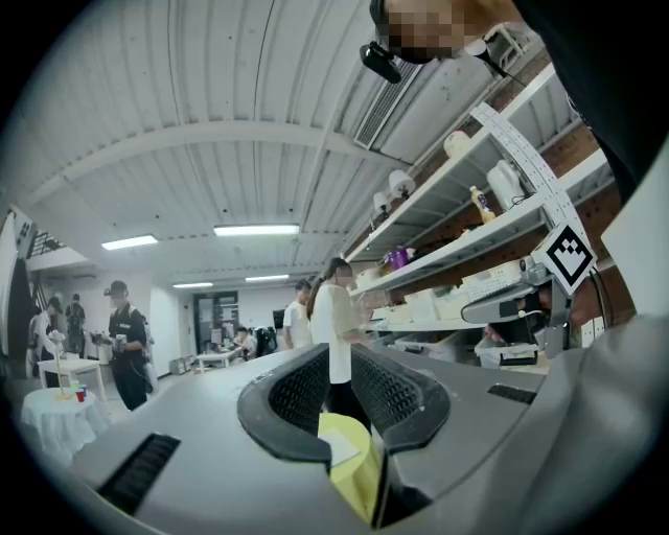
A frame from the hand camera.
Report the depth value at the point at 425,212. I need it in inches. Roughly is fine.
46 inches.

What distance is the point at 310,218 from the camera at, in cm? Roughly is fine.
272 centimeters.

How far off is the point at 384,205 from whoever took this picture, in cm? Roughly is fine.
141 centimeters.

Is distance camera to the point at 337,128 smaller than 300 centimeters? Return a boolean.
True

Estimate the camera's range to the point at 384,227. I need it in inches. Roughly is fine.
51 inches.

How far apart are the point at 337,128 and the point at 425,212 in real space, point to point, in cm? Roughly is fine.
121 centimeters.

